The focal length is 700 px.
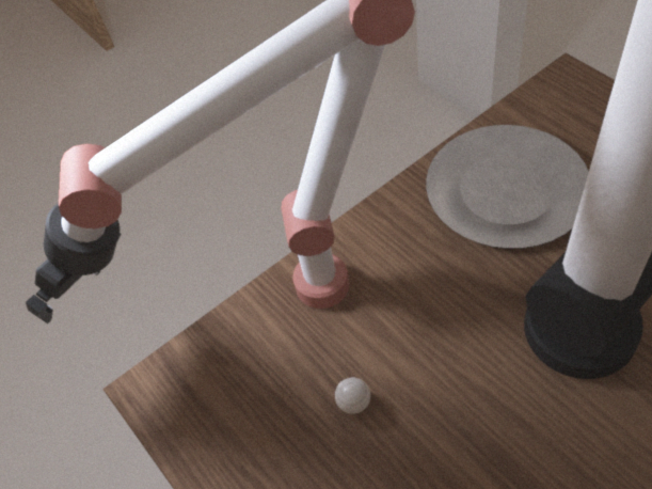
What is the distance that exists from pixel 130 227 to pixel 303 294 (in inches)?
59.16

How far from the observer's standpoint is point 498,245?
37.28 inches

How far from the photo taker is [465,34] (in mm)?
2183

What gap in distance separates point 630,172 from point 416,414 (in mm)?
394

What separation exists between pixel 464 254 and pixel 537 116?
11.60 inches

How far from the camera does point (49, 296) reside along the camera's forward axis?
785 millimetres

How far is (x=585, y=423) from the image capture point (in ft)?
2.628

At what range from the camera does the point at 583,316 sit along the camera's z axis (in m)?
0.742

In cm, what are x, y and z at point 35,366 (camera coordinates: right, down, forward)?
(-82.3, 34.8, 202.7)

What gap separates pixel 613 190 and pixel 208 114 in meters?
0.370

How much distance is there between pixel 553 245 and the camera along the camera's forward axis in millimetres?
955

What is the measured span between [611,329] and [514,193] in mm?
320

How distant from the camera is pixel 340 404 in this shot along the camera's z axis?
0.824 meters

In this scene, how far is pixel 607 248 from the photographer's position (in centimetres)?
67.1

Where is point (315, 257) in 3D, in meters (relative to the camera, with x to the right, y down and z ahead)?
(-0.013, 0.017, 0.872)

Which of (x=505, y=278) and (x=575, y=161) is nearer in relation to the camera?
(x=505, y=278)

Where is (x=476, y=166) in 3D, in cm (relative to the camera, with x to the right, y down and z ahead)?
(22.8, -11.9, 105.3)

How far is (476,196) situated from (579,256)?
0.318m

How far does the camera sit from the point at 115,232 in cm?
75.9
